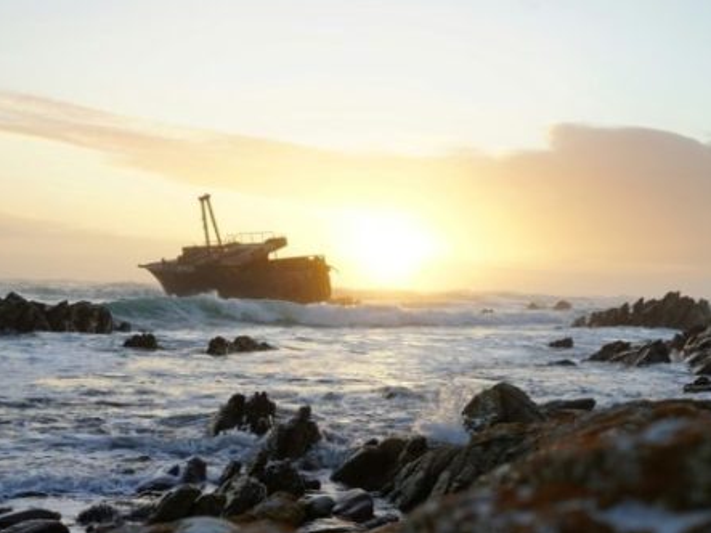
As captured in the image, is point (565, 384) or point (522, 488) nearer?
point (522, 488)

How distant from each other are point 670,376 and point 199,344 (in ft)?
79.4

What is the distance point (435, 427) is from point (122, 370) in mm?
16293

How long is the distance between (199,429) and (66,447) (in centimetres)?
325

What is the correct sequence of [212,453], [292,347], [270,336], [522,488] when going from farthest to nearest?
[270,336], [292,347], [212,453], [522,488]

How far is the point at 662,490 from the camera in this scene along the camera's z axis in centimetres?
312

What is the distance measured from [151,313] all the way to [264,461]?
4906cm

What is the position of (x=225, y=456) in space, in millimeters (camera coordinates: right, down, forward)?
(-2730, 3994, 17707)

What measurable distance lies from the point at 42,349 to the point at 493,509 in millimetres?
37172

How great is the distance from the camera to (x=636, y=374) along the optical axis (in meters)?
33.2

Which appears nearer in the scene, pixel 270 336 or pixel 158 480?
pixel 158 480

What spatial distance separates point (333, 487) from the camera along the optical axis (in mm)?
14914

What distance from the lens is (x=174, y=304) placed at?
6520cm

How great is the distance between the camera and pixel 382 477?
15.2 m

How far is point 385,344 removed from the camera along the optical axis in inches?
1960

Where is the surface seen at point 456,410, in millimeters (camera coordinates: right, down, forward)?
(2662, 3794, 22369)

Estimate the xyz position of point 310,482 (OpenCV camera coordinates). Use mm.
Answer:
(-788, 3778, 14770)

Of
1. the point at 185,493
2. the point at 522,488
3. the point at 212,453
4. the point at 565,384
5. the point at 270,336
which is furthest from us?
the point at 270,336

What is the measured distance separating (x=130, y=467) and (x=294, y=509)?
17.8ft

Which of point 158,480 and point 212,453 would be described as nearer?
point 158,480

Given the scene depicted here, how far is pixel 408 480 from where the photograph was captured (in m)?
13.7

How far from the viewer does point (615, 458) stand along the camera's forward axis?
3.36 m

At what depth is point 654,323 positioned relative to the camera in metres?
74.3
